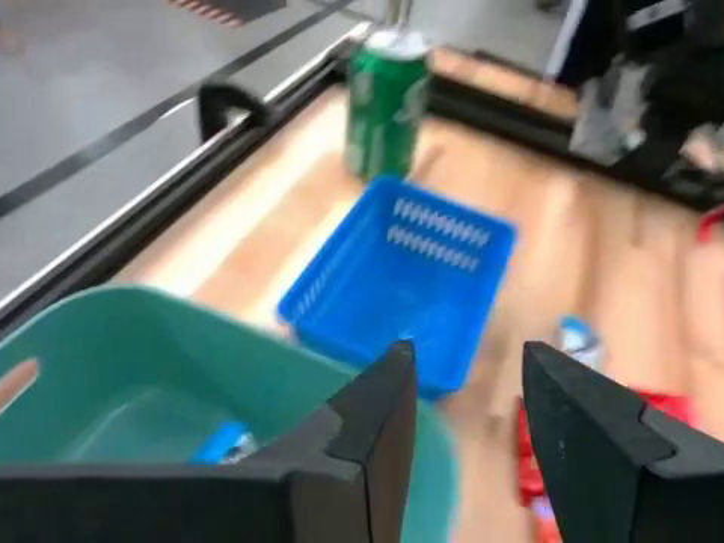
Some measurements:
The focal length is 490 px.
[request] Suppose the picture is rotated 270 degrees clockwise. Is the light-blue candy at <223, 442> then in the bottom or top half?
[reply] bottom
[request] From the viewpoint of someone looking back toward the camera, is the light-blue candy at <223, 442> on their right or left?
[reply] right
